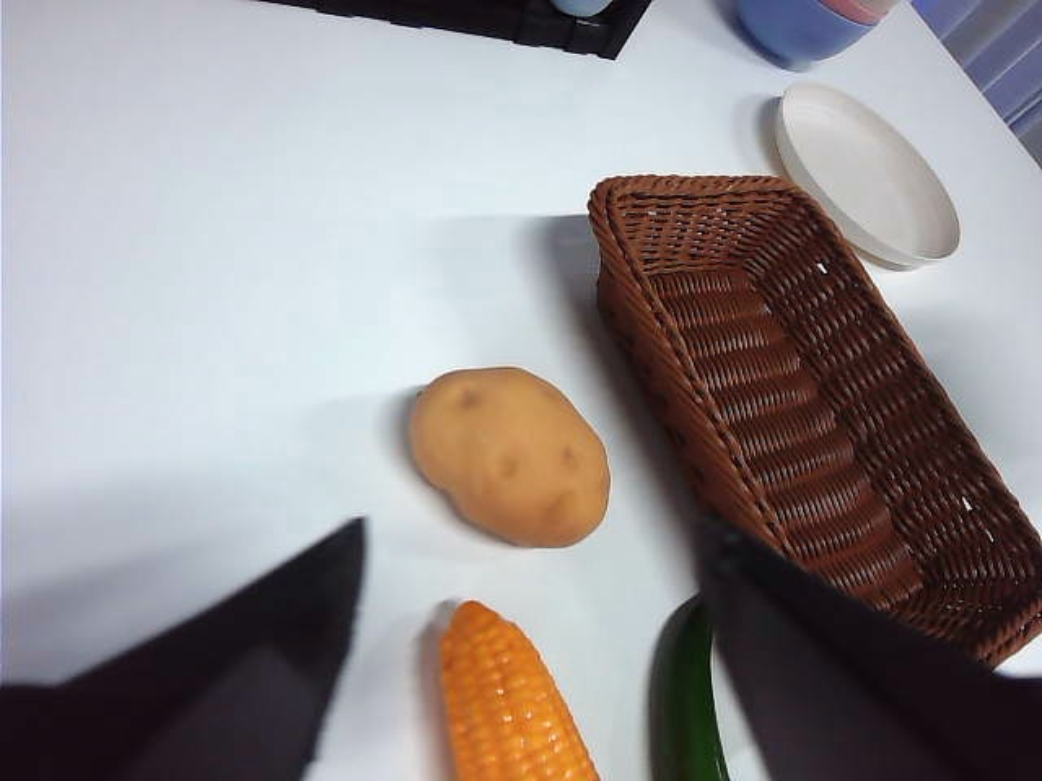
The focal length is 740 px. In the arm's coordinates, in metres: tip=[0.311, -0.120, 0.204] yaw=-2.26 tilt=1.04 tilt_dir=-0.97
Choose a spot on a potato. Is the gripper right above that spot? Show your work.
Potato: pixel (508, 454)
Going straight down, the gripper lands at: (322, 735)
Gap right in the picture: about 0.045 m
Gap up in the picture: about 0.094 m
Picture right, in the arm's axes = (cos(yaw), sin(yaw)) = (cos(-2.26), sin(-2.26)) = (-0.636, -0.772)
Picture up, in the arm's axes = (-sin(yaw), cos(yaw)) = (0.772, -0.636)
Move = gap right * picture right + gap up * picture up = 0.045 * (-0.636, -0.772) + 0.094 * (0.772, -0.636) = (0.044, -0.095) m
Goal = tip + move = (0.311, -0.120) + (0.044, -0.095) = (0.355, -0.215) m
Length of the move = sqrt(0.044^2 + (-0.095)^2) = 0.105 m
Lined up (within 0.02 m)? 0.105 >= 0.02, so no
